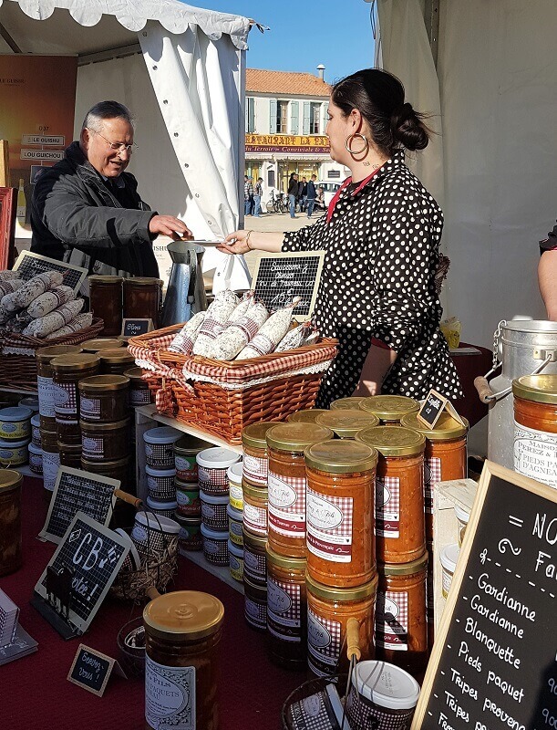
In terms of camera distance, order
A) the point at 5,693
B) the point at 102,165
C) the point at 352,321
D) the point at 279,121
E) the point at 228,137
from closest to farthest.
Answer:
1. the point at 5,693
2. the point at 352,321
3. the point at 102,165
4. the point at 228,137
5. the point at 279,121

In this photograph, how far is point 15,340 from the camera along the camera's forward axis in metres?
2.33

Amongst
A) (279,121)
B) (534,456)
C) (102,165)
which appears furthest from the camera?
(279,121)

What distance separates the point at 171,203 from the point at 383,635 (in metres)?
5.25

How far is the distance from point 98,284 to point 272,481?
1685 millimetres

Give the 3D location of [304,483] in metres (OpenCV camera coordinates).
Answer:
(0.05, 0.21, 1.23)

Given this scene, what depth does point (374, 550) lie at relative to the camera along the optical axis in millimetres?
1152

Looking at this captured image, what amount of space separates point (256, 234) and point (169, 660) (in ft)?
6.00

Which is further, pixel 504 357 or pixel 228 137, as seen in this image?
pixel 228 137

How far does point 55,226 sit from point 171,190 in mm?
2924

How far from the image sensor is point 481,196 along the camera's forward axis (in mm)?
3939

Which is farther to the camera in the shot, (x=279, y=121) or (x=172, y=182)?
(x=279, y=121)

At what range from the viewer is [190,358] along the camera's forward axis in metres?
1.66

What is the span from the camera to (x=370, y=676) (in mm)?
1004

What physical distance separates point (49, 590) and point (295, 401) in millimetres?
720

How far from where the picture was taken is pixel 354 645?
1.04 m

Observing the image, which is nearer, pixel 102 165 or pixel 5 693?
pixel 5 693

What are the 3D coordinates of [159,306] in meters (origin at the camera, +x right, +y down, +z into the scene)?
(-0.50, -0.25, 2.88)

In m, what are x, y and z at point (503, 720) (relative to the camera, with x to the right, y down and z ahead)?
(0.27, 0.43, 0.84)

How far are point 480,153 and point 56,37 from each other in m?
4.34

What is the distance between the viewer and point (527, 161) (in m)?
3.64

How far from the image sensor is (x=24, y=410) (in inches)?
92.3

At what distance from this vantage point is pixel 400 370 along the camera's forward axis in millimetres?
2115
